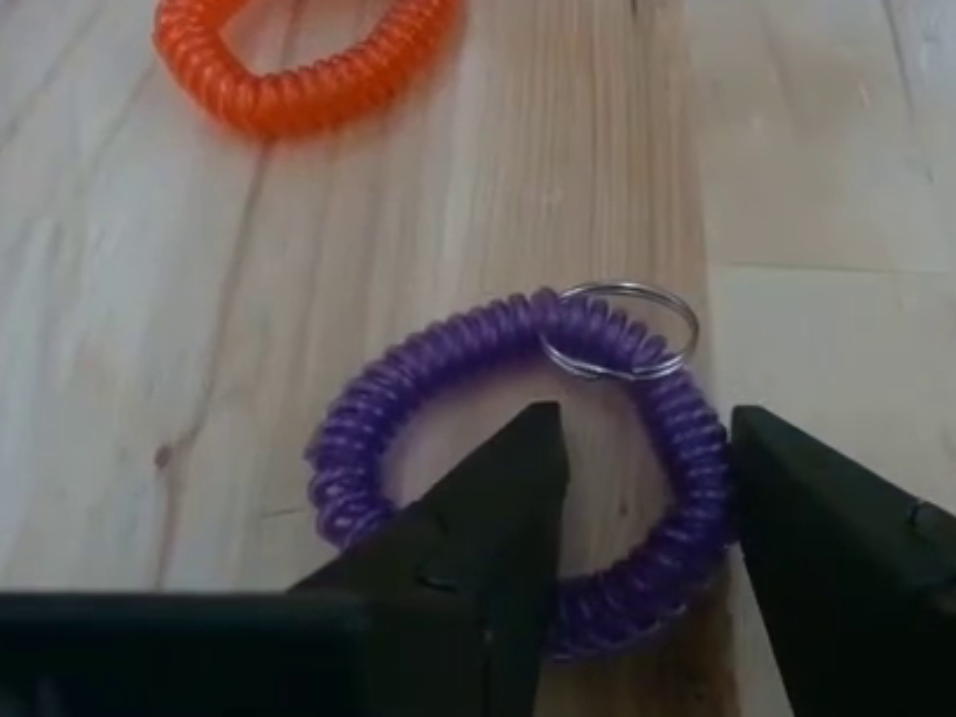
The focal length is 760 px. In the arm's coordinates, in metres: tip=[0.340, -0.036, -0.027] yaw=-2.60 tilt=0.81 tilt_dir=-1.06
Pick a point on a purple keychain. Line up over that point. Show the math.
Purple keychain: pixel (697, 467)
Where the gripper would land: (649, 443)
Gap right in the image ≈ 0.003 m
Gap up in the image ≈ -0.008 m
Image right, in the arm's axes = (cos(yaw), sin(yaw)) = (cos(-2.60), sin(-2.60)) = (-0.857, -0.516)
Image up, in the arm's axes = (-sin(yaw), cos(yaw)) = (0.516, -0.857)
Move = gap right * image right + gap up * image up = 0.003 * (-0.857, -0.516) + (-0.008) * (0.516, -0.857) = (-0.007, 0.005) m
Goal = tip + move = (0.340, -0.036) + (-0.007, 0.005) = (0.333, -0.031) m
Distance to move = sqrt((-0.007)^2 + 0.005^2) = 0.009 m
Lined up already (within 0.02 m)? 0.009 < 0.02, so yes
